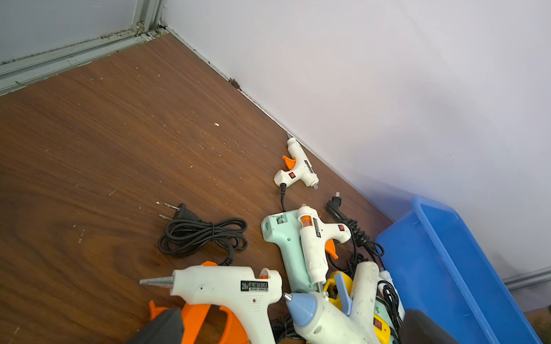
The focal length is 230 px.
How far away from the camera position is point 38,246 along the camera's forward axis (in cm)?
18.9

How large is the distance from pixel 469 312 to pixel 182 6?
28.31 inches

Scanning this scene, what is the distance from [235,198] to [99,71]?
0.24m

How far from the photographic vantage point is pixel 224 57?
1.715 feet

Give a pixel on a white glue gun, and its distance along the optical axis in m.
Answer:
[236,291], 0.203 m

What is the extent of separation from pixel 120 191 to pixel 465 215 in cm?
76.5

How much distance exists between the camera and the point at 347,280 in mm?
316

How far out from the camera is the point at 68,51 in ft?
1.16

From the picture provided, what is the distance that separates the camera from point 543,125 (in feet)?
1.43

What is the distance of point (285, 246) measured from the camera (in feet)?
1.03

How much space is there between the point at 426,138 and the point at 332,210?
27.3 cm

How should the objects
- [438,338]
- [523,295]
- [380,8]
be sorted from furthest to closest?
[523,295], [380,8], [438,338]

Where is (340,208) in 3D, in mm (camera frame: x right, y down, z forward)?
(143, 76, 493)

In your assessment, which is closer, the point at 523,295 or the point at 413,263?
the point at 413,263

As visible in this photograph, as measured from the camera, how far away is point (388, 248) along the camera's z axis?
458 millimetres

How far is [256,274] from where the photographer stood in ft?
0.94

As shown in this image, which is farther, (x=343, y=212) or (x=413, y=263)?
(x=343, y=212)

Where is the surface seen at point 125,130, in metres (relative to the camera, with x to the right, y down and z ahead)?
(-0.183, -0.047, 0.296)
